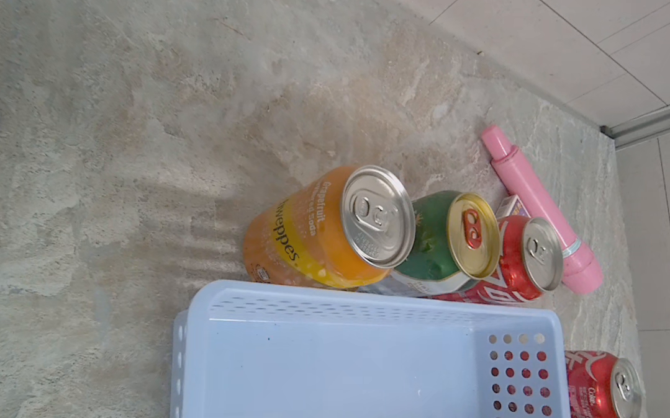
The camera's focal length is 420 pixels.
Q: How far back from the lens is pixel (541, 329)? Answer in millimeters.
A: Approximately 374 millimeters.
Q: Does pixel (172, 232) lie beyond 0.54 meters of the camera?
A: No.
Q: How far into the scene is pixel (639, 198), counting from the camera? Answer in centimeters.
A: Approximately 73.4 centimeters.
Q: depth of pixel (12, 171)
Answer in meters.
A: Approximately 0.224 meters.
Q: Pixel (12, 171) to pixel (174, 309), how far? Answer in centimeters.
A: Approximately 11.6 centimeters.
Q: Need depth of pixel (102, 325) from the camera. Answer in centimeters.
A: Approximately 23.0 centimeters.
